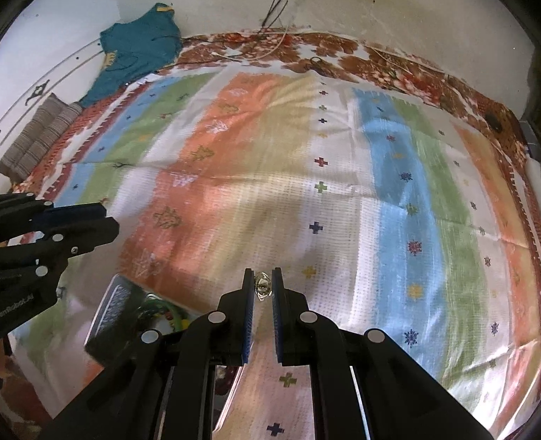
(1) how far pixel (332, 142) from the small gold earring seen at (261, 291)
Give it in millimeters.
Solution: ~296 mm
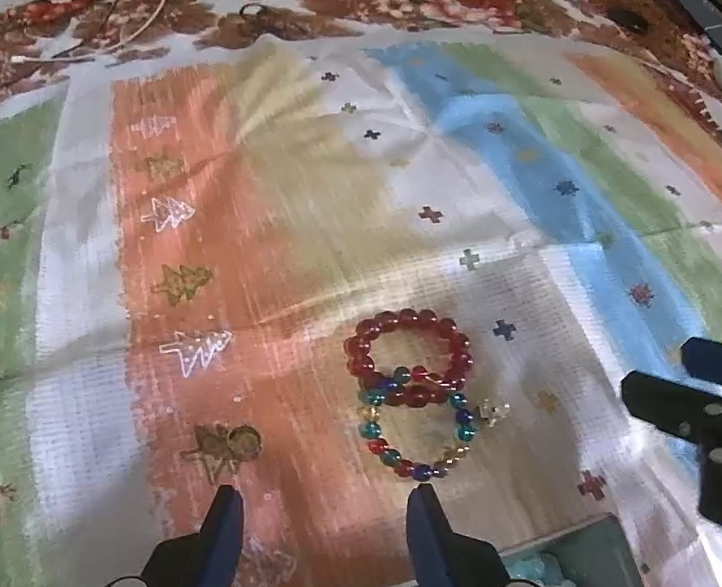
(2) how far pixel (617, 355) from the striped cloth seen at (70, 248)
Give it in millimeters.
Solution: ~404 mm
